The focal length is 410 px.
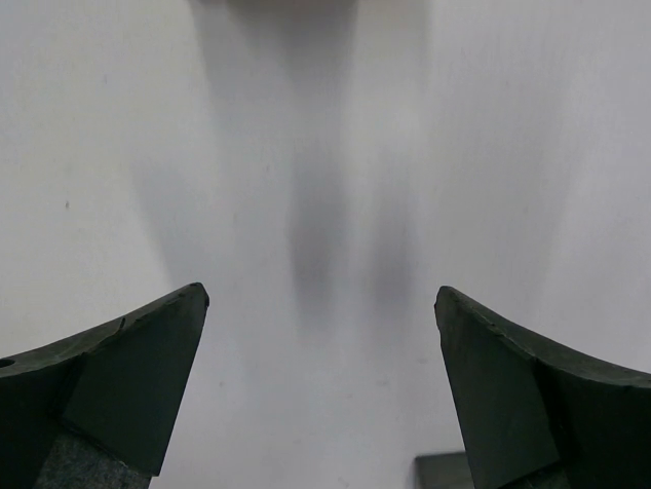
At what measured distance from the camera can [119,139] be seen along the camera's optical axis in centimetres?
20.2

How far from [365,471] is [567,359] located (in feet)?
1.186

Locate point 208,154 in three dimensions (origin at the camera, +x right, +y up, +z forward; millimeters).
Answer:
(-59, 46, 207)

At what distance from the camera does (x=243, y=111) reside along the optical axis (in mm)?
195

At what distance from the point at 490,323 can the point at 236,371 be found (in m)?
0.237

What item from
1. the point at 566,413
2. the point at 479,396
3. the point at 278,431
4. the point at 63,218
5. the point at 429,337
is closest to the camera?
the point at 566,413

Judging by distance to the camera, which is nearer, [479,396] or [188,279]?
[479,396]

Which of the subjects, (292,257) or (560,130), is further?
(292,257)

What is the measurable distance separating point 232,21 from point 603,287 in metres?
0.273

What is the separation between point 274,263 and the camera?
246 millimetres

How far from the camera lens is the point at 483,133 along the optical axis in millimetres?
203

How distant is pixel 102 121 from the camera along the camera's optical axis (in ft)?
0.645

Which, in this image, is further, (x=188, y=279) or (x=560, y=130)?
(x=188, y=279)

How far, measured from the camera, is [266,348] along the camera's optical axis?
0.287 m

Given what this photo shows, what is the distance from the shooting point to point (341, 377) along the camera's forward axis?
30.7 cm

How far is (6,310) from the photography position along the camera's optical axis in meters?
0.262

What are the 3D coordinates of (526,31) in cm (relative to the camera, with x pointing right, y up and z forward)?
(9.0, 9.6, 17.8)

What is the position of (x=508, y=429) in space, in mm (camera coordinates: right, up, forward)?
(39, -40, 85)

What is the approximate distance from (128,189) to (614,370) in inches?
8.69

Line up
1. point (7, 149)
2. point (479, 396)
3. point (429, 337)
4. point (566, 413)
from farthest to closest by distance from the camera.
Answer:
point (429, 337) → point (7, 149) → point (479, 396) → point (566, 413)

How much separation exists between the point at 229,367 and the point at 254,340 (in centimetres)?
3.4

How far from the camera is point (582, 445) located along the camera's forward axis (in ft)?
0.200

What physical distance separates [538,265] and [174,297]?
0.726 ft
